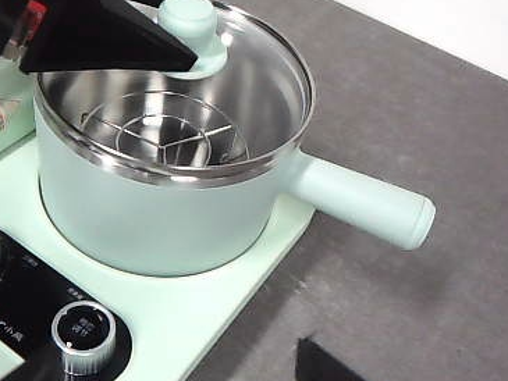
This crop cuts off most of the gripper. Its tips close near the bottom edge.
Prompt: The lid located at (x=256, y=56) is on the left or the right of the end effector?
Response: right

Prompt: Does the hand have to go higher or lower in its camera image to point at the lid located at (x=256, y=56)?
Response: up

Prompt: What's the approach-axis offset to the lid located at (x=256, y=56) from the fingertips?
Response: around 28.1 cm

